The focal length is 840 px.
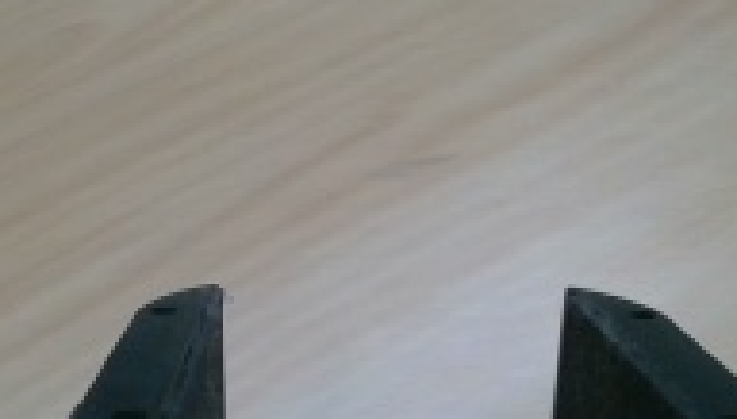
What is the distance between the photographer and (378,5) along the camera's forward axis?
0.28 metres

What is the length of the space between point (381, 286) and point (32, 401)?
3.28 inches

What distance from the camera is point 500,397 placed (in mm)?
177

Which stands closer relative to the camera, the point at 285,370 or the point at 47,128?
the point at 285,370

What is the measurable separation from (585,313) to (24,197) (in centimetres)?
16.7

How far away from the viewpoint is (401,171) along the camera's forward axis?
22.4cm

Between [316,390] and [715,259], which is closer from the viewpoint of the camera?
[316,390]

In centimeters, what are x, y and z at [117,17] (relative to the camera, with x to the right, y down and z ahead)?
(-8.1, -6.1, 27.2)

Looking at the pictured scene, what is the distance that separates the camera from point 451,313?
192mm

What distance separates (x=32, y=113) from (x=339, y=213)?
0.10 meters

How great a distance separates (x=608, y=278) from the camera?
7.86 inches

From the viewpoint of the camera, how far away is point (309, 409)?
174mm

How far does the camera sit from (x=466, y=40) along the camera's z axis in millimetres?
263

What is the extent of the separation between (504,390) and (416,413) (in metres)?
0.02

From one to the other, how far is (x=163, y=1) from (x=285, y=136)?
0.08 meters

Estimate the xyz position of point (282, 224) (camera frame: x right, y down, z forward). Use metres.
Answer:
(-0.022, 0.004, 0.211)

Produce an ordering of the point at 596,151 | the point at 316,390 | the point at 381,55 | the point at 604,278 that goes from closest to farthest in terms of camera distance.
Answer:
the point at 316,390 < the point at 604,278 < the point at 596,151 < the point at 381,55

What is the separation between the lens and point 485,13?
0.897ft

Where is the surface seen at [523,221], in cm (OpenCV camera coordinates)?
(3.8, 0.3, 21.2)

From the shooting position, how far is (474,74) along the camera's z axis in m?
0.25

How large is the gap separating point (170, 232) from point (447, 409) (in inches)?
3.27

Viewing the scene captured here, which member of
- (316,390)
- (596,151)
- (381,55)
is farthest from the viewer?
(381,55)

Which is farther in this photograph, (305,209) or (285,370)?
(305,209)
